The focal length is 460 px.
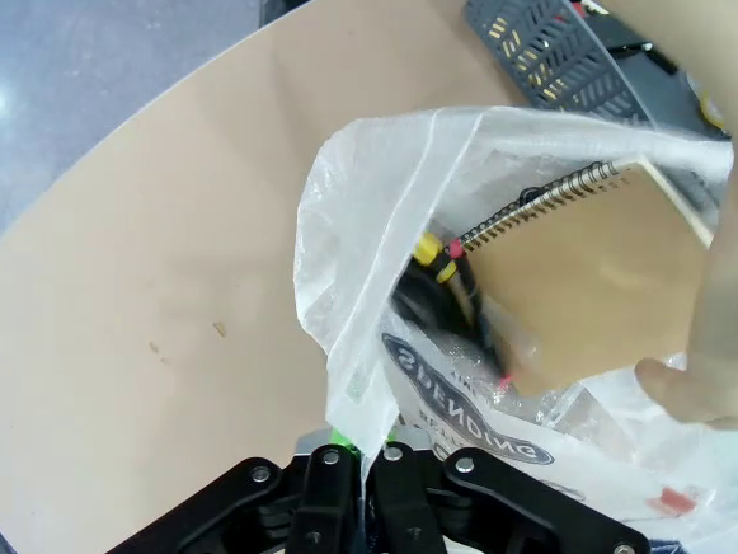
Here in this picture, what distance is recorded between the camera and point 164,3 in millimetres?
1193

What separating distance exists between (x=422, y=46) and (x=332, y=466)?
0.356 meters

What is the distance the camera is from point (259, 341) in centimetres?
35.3

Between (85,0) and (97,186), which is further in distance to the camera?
(85,0)

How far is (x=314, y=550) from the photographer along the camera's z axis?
72mm

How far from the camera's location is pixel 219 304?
35.0cm

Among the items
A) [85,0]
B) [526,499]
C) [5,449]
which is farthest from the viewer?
[85,0]

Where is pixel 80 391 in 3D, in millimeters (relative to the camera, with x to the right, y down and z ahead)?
(-252, 100, 340)

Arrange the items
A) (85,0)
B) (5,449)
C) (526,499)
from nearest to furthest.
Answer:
(526,499) → (5,449) → (85,0)

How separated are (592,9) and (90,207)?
1.627 ft

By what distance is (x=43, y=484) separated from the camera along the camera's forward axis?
1.101 feet

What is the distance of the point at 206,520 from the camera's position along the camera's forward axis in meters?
0.084

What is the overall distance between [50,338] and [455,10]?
46.2 cm

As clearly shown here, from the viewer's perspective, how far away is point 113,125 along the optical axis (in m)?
1.198

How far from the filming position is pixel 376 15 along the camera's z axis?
35.4 centimetres

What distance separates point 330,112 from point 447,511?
319 millimetres

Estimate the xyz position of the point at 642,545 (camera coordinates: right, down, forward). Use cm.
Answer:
(5.2, 5.2, 6.7)

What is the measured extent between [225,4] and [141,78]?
0.344m

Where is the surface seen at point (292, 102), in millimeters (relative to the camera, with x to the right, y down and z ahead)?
(-62, -141, 351)

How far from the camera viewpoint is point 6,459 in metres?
0.332

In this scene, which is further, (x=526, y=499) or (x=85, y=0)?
(x=85, y=0)

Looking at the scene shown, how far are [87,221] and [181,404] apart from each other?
17.3cm
